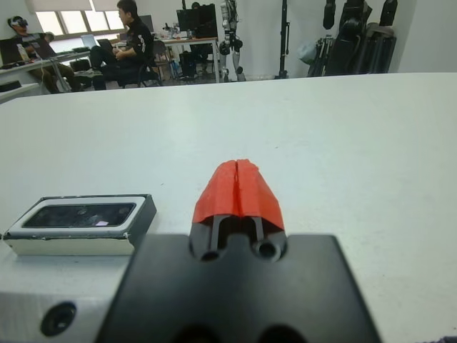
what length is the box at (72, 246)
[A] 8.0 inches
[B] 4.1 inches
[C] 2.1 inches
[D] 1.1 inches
B
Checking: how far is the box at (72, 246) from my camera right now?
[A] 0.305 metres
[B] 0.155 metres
B
